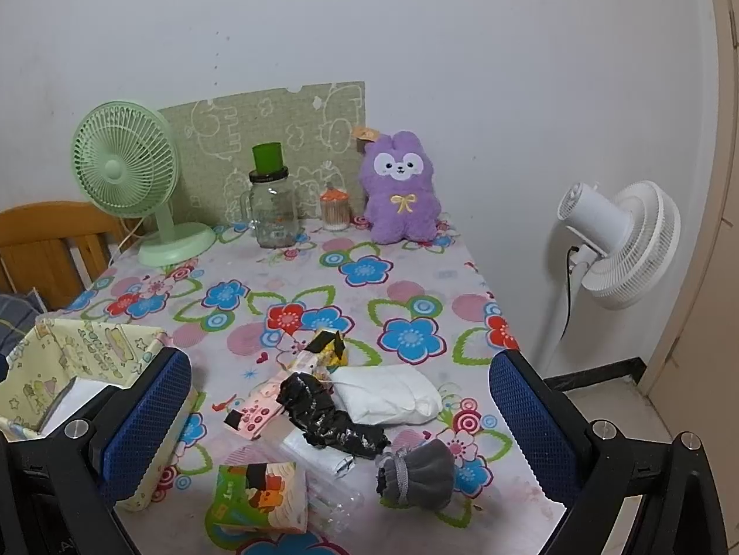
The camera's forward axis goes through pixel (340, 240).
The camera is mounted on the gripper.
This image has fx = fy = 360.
Q: Measured from the camera, what are the coordinates of the green desk fan along x right, y down, z forward? Please use cm.
A: (-34.7, -13.9, 50.3)
Q: Suppose the camera sits at the origin with axes x right, y down, z forward. Where, in cm, is the purple plush rabbit?
A: (10.1, -12.8, 62.6)
